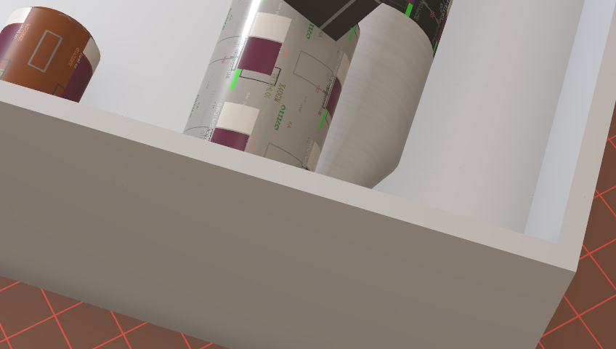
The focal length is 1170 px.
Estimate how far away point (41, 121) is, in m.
0.522
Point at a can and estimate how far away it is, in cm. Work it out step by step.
Location: (272, 83)
Endpoints: (211, 58), (338, 101)
Apparent size = sqrt((338 - 211)**2 + (101 - 58)**2) = 134 px
True size ~ 7.2 cm
Depth = focal length * true size / apparent size = 1170 * 7.2 / 134 = 62.9 cm
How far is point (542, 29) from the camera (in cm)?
81.5
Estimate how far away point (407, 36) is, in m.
0.712
